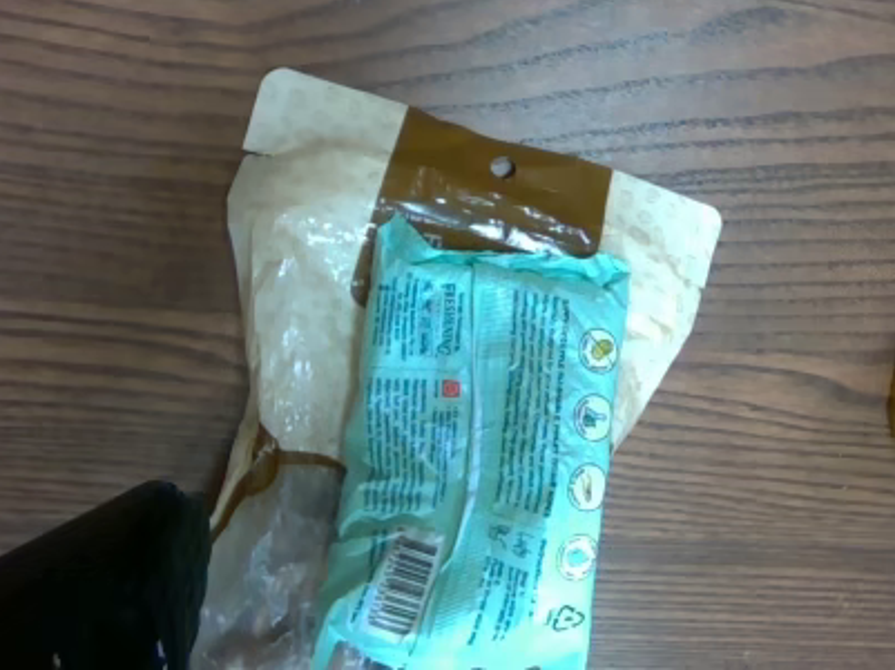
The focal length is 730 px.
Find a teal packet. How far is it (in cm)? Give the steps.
Pixel: (460, 579)
Endpoints: (344, 441), (606, 471)
Apparent span = √((606 − 344)² + (471 − 441)²) = 264 px
Physical span ≈ 7.3 cm
Depth = focal length × physical span / apparent span = 730 × 7.3 / 264 = 20.2 cm
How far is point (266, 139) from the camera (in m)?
0.219
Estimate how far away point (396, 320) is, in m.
0.200
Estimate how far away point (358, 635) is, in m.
0.191
